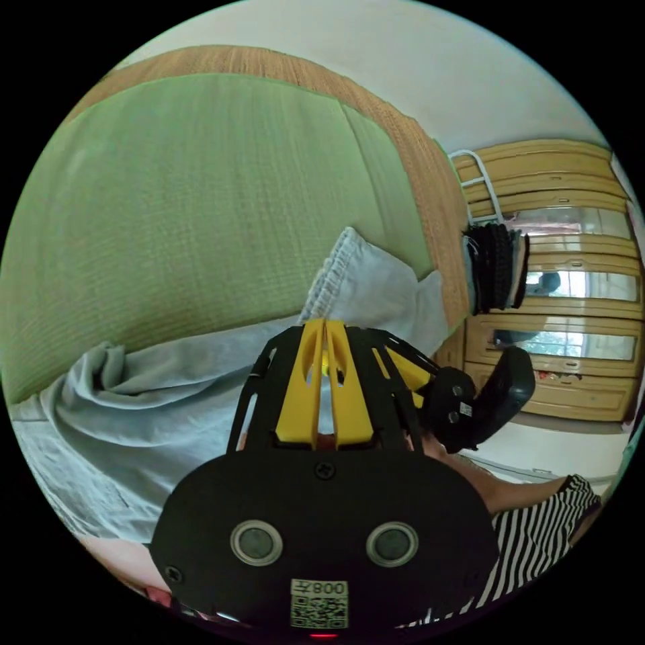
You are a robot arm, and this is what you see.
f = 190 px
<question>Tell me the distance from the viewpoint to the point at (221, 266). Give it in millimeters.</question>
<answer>roughly 198 millimeters</answer>
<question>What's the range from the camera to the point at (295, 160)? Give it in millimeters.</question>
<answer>roughly 241 millimeters</answer>
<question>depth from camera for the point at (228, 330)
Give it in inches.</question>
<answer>roughly 7.5 inches</answer>
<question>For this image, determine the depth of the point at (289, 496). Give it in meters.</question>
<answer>roughly 0.040 meters</answer>
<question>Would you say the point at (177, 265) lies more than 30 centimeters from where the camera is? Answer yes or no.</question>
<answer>no</answer>
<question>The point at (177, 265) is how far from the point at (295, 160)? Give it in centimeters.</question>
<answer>roughly 25.4 centimeters</answer>
